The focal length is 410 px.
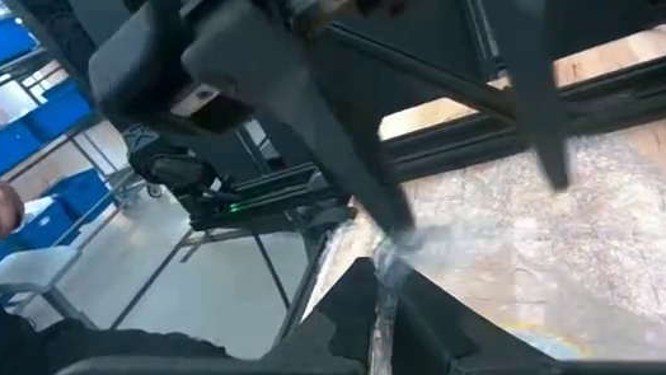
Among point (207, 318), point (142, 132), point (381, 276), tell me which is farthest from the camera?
point (207, 318)

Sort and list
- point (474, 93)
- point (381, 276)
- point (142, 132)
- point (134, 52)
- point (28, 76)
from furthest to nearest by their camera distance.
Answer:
point (28, 76)
point (142, 132)
point (474, 93)
point (134, 52)
point (381, 276)

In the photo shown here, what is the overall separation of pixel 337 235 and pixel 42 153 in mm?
3252

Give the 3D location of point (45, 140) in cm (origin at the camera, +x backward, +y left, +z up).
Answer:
(-287.2, 201.8, 32.8)

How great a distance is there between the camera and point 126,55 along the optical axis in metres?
0.14

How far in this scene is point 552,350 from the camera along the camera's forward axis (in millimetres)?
245

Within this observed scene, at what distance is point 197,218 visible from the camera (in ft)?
2.09

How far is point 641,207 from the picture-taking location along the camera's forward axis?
11.65 inches

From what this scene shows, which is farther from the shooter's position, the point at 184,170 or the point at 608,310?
the point at 184,170

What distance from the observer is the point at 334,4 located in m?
0.14

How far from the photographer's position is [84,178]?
2.99 metres

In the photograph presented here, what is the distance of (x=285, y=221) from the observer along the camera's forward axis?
1.893ft

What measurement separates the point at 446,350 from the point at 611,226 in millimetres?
300

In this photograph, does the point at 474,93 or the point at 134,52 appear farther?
the point at 474,93

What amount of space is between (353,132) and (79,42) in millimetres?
521

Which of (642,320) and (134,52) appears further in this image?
(642,320)

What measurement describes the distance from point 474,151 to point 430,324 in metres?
0.39

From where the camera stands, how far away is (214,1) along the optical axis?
12.8 cm

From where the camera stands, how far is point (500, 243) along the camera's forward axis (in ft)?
1.09

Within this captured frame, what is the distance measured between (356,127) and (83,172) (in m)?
3.46

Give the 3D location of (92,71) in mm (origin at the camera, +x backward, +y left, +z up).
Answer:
(-144, 84, 40)

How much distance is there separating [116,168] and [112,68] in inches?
137.42

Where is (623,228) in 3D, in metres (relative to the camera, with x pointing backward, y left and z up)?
(-0.289, -0.207, -0.029)
